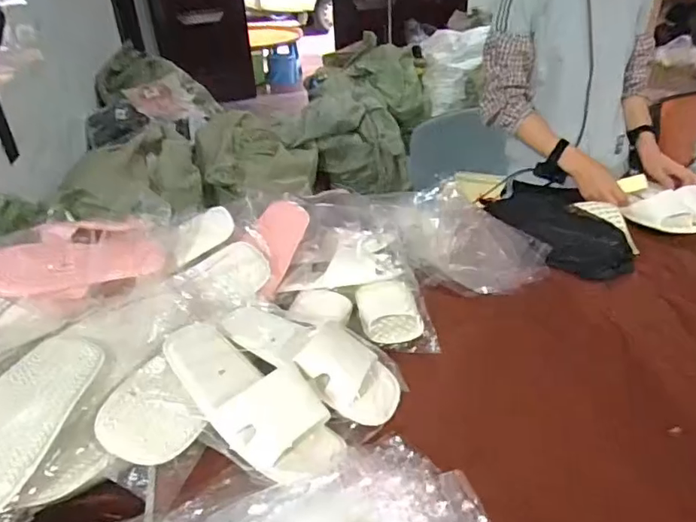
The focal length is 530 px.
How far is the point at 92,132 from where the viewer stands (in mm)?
2336

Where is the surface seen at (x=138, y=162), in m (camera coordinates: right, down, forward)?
(-0.747, -0.350, 1.905)

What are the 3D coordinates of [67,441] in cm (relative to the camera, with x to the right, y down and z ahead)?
(-30.4, 19.5, 58.0)

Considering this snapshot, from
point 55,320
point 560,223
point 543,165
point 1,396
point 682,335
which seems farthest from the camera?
point 543,165

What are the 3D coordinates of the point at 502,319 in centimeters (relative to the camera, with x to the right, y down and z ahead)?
(25.1, 9.5, 86.4)

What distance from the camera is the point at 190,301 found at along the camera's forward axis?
77.7 cm

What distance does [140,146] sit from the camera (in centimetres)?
204.0

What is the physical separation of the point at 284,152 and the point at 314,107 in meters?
0.391

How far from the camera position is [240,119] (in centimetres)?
231.4

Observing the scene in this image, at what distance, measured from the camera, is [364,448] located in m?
0.646

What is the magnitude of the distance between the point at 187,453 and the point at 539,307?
577mm

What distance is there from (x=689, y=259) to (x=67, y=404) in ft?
3.470

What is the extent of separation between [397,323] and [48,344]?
479 millimetres

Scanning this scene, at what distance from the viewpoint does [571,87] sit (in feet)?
3.848

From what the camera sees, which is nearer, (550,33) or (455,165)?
(550,33)

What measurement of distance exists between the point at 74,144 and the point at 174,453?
1.981m

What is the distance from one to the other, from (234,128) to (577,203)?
1607 mm

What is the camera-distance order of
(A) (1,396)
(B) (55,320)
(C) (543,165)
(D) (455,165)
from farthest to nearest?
(D) (455,165) > (C) (543,165) > (B) (55,320) > (A) (1,396)

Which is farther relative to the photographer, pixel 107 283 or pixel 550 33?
pixel 550 33

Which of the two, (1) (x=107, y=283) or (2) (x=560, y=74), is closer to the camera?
(1) (x=107, y=283)

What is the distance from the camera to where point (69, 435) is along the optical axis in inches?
23.07

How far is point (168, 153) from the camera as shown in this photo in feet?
6.617

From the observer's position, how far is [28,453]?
0.554 metres
